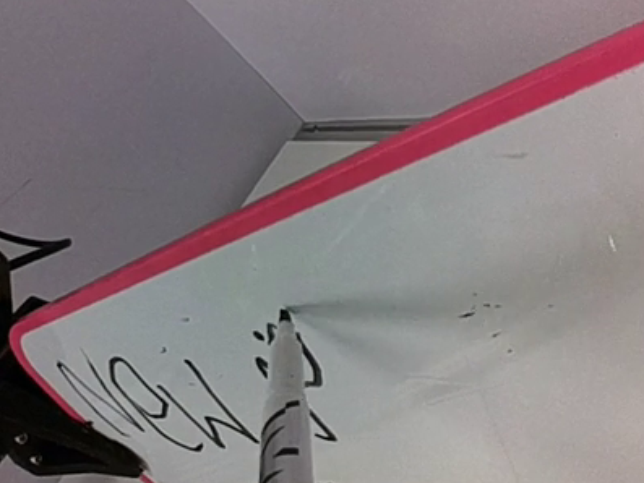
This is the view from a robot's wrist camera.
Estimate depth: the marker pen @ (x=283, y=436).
about 10.5 cm
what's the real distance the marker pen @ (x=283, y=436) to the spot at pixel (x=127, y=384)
about 12.3 cm
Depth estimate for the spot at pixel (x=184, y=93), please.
about 74.6 cm
